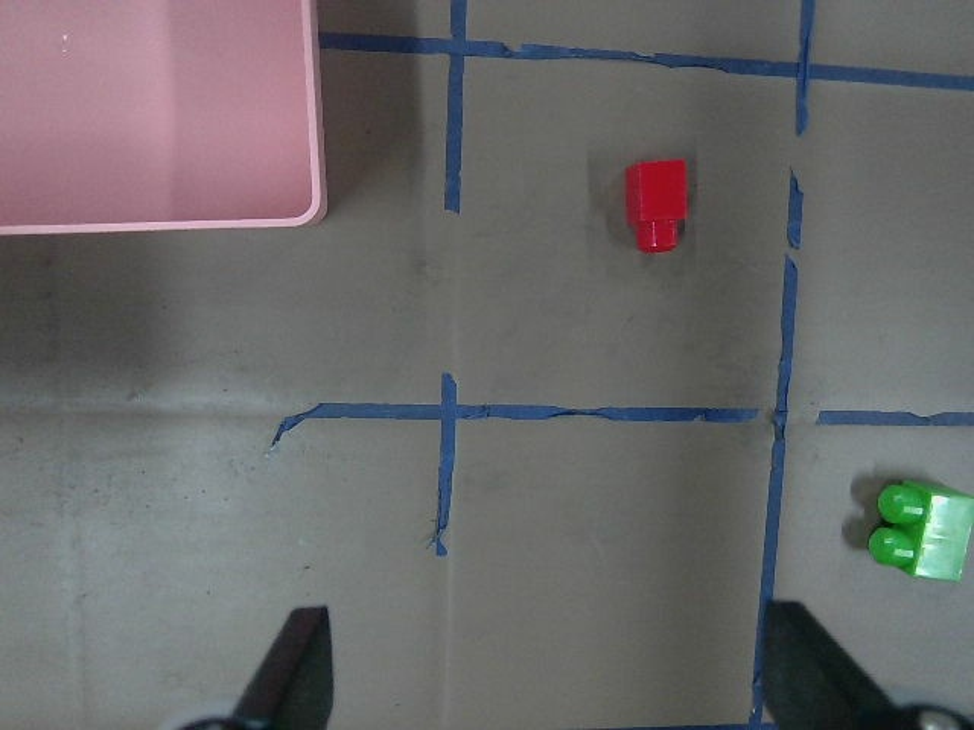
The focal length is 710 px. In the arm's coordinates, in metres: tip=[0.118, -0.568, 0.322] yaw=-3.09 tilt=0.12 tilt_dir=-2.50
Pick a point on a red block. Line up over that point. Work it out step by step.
Red block: pixel (655, 203)
Spot straight below the gripper: (462, 429)
Gap right in the picture ≈ 0.123 m
Gap up in the picture ≈ 0.146 m
Picture right, in the arm's axes = (cos(yaw), sin(yaw)) = (cos(-3.09), sin(-3.09)) = (-0.999, -0.052)
Picture up, in the arm's axes = (-sin(yaw), cos(yaw)) = (0.052, -0.999)
Move = gap right * picture right + gap up * picture up = 0.123 * (-0.999, -0.052) + 0.146 * (0.052, -0.999) = (-0.115, -0.152) m
Target = tip + move = (0.118, -0.568) + (-0.115, -0.152) = (0.003, -0.720) m
Distance to move = sqrt((-0.115)^2 + (-0.152)^2) = 0.191 m
Lined up to begin with (within 0.02 m)? 0.191 >= 0.02, so no
